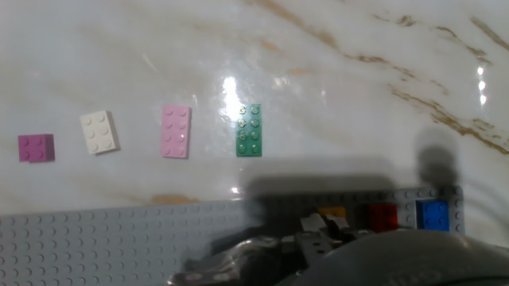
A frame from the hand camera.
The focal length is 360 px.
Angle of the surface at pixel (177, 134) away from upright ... 88 degrees
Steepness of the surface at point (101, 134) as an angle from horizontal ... 7 degrees
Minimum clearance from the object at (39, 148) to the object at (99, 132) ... 21 millimeters
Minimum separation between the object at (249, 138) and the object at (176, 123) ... 28 millimeters
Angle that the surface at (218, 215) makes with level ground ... 1 degree
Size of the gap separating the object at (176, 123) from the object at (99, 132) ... 25 millimeters
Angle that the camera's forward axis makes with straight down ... 2 degrees
